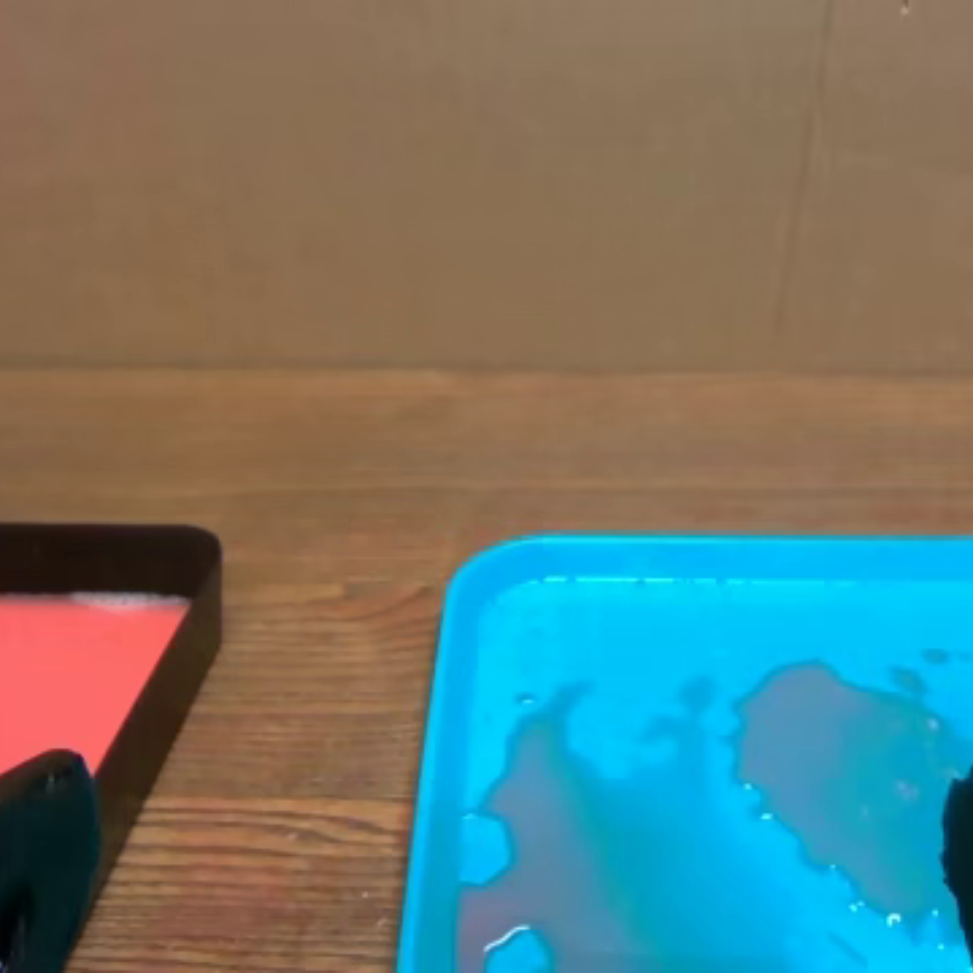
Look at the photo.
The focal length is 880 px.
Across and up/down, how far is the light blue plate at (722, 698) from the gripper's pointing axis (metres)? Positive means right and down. [0.076, 0.147]
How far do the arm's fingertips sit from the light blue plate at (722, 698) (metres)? 0.256
